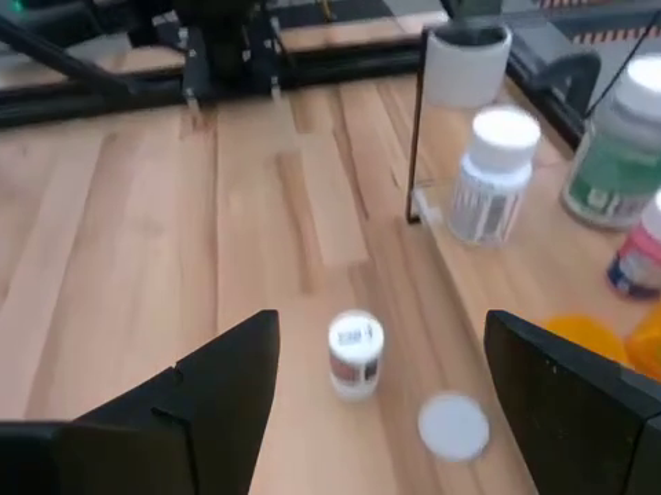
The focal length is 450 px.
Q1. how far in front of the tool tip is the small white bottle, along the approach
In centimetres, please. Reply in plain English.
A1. I'd say 13.0 cm.

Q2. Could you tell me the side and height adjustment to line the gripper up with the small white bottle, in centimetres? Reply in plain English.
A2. About 0.5 cm to the left and 9.5 cm down.

